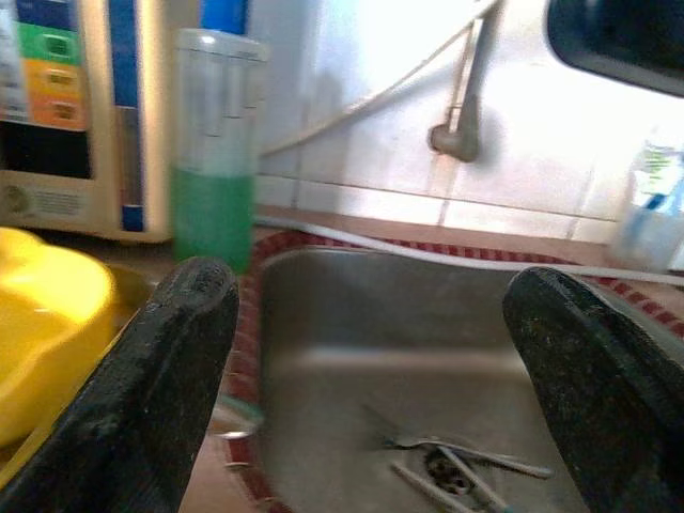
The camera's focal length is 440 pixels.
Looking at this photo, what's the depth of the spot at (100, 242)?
33 centimeters
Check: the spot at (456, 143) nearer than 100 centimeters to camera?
yes
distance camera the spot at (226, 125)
29 centimeters
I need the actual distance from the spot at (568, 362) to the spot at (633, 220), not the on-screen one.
52 centimeters
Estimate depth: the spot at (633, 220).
50 centimeters
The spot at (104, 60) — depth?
27 centimeters
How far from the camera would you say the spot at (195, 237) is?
32 centimeters
